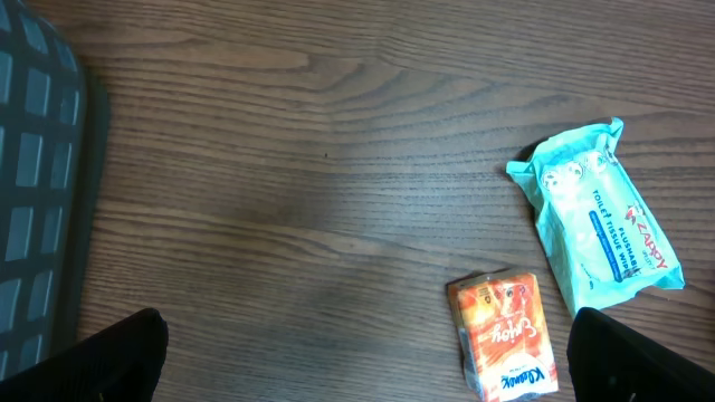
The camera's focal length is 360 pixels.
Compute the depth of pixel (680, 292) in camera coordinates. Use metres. The depth is 0.255 metres.
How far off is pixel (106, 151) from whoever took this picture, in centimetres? Roughly 25.2 centimetres from the viewpoint.
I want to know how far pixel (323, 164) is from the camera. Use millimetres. I'd estimate 255 millimetres.
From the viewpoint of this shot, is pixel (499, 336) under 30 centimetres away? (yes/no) Yes
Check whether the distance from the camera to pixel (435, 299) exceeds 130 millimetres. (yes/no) Yes
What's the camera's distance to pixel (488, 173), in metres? About 0.256 metres.
